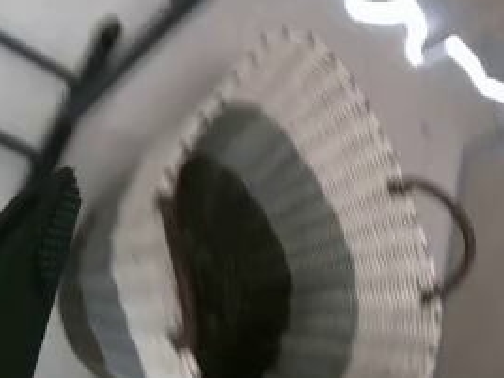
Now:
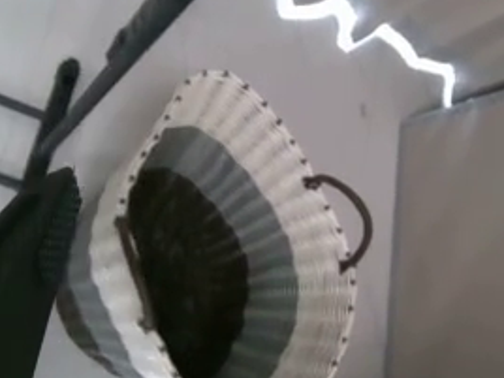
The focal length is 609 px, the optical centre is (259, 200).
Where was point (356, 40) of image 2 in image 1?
[424, 51]
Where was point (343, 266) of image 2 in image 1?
[425, 296]
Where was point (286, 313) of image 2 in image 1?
[338, 348]
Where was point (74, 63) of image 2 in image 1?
[114, 20]
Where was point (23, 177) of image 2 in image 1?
[39, 148]
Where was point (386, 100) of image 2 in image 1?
[448, 122]
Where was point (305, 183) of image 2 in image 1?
[389, 187]
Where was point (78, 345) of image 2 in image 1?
[79, 356]
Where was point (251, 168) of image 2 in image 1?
[317, 164]
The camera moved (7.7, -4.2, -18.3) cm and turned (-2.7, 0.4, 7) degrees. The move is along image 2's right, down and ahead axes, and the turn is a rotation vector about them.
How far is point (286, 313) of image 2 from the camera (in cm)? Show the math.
Same point in image 1: (338, 348)
Lens distortion: small
Corrected for the turn = (338, 348) rotated by (2.7, -0.4, -7) degrees = (348, 308)
Disparity in x = 348 - 286 = 62 px
Pixels from centre = 348 - 259 = 89 px
Depth = (focal length × move right - pixels from centre × move ahead) / disparity = (609 × 7.7 - 89 × (-18.3)) / 62 = (4689.3 - (-1628.7)) / 62 = 6318 / 62 = 101.9 cm
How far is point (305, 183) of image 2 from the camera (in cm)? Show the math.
Same point in image 1: (389, 187)
Lens distortion: small
Corrected for the turn = (389, 187) rotated by (2.7, -0.4, -7) degrees = (381, 143)
Disparity in x = 381 - 305 = 76 px
Pixels from centre = 381 - 259 = 122 px
Depth = (focal length × move right - pixels from centre × move ahead) / disparity = (609 × 7.7 - 122 × (-18.3)) / 76 = (4689.3 - (-2232.6)) / 76 = 6921.9 / 76 = 91.1 cm
